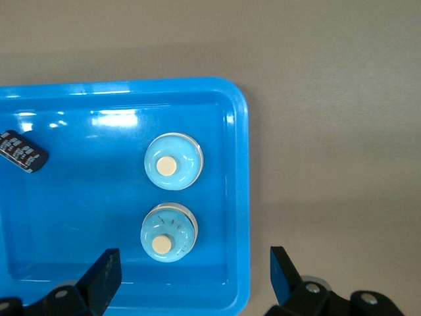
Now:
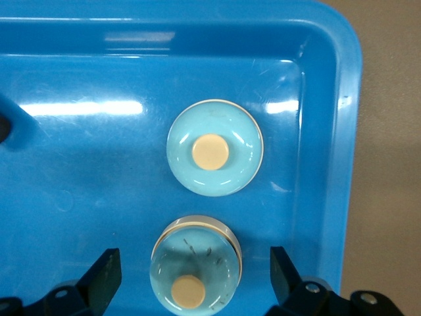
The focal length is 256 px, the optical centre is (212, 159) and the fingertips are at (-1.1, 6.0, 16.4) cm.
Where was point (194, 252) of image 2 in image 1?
[164, 222]
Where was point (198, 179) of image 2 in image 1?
[163, 181]
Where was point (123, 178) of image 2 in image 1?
[121, 182]
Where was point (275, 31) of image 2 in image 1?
[200, 94]
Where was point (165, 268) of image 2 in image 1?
[148, 232]
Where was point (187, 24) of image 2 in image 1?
[152, 93]
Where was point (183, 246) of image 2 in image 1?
[158, 219]
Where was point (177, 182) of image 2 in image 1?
[152, 183]
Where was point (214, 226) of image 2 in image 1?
[176, 208]
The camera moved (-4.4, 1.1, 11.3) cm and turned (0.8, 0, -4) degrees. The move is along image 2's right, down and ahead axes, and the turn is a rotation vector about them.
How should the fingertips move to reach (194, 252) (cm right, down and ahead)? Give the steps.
In image 1: (164, 222)
Lens distortion: small
Without the rotation = (164, 222) rotated by (-0.8, 0, 4) degrees = (159, 222)
Parallax in x = 159 - 194 = -35 px
Pixels from centre = 159 - 212 = -53 px
Depth = (focal length · move right - pixels from centre · move ahead) / parallax = (256 · (-4.4) - (-53) · 11.3) / (-35) = (-1126.4 - (-598.9)) / (-35) = -527.5 / (-35) = 15.1 cm
Right of the camera = (x - centre x) · depth / focal length = (194 - 212) · 15.1 / 256 = -1.1 cm
Down from the camera = (y - centre y) · depth / focal length = (252 - 159) · 15.1 / 256 = 5.5 cm
From the fingertips = (right, down, depth) - fingertips = (-1.1, 5.5, 15.1) - (-1.1, 6.0, 16.4) = (0.0, -0.5, -1.3) cm
Would closing now pinch that exact spot? yes
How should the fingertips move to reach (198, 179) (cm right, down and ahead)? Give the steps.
In image 1: (163, 181)
Lens distortion: small
Without the rotation = (163, 181) rotated by (-0.8, 0, 4) degrees = (161, 181)
Parallax in x = 161 - 198 = -37 px
Pixels from centre = 161 - 212 = -51 px
Depth = (focal length · move right - pixels from centre · move ahead) / parallax = (256 · (-4.4) - (-51) · 11.3) / (-37) = (-1126.4 - (-576.3)) / (-37) = -550.1 / (-37) = 14.9 cm
Right of the camera = (x - centre x) · depth / focal length = (198 - 212) · 14.9 / 256 = -0.8 cm
Down from the camera = (y - centre y) · depth / focal length = (179 - 159) · 14.9 / 256 = 1.2 cm
From the fingertips = (right, down, depth) - fingertips = (-0.8, 1.2, 14.9) - (-1.1, 6.0, 16.4) = (0.3, -4.8, -1.5) cm
Would closing now pinch that exact spot? no
